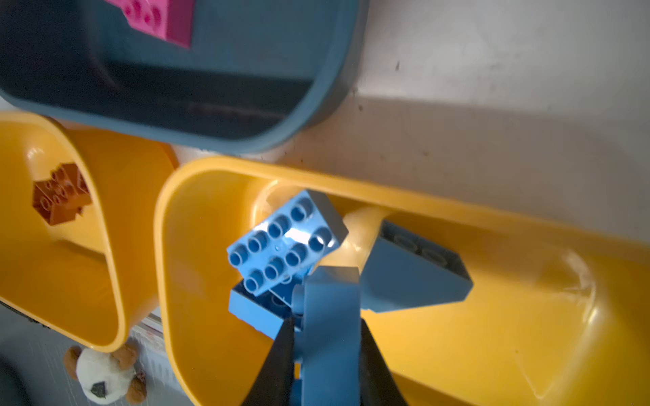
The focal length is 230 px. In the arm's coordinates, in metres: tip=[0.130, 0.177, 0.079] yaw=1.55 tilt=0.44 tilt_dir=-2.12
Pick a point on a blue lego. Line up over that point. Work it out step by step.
Blue lego: pixel (330, 316)
Where the gripper would land: (321, 329)
Error right in the image ~ 0.008 m
Error up in the image ~ 0.017 m
Image right, in the arm's axes = (cos(yaw), sin(yaw)) = (cos(1.55), sin(1.55)) = (0.021, 1.000)
Image up, in the arm's axes = (-sin(yaw), cos(yaw)) = (-1.000, 0.021)
Move = error right * image right + error up * image up = 0.008 * (0.021, 1.000) + 0.017 * (-1.000, 0.021) = (-0.017, 0.008) m
New position = tip + move = (0.130, 0.177) + (-0.017, 0.008) = (0.113, 0.185) m
Length of the move = sqrt((-0.017)**2 + 0.008**2) = 0.019 m
Lined up before the move (within 0.02 m)? 0.019 < 0.02, so yes
